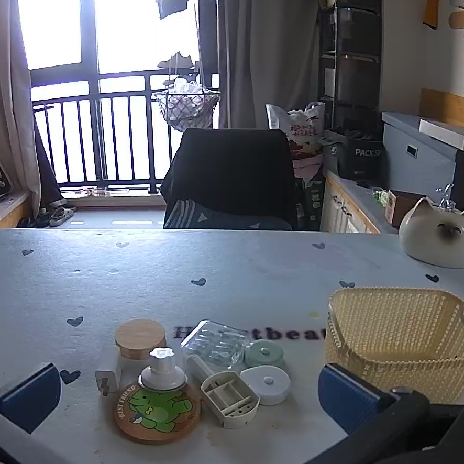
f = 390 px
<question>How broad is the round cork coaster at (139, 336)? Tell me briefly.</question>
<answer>Best guess: 65 mm.</answer>
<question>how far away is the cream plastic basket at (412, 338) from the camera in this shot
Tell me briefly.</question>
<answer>Depth: 456 mm.</answer>
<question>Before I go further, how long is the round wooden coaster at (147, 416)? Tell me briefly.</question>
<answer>Looks like 91 mm.</answer>
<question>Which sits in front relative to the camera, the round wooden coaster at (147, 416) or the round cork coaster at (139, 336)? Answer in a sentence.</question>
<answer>The round wooden coaster is the nearer one.</answer>
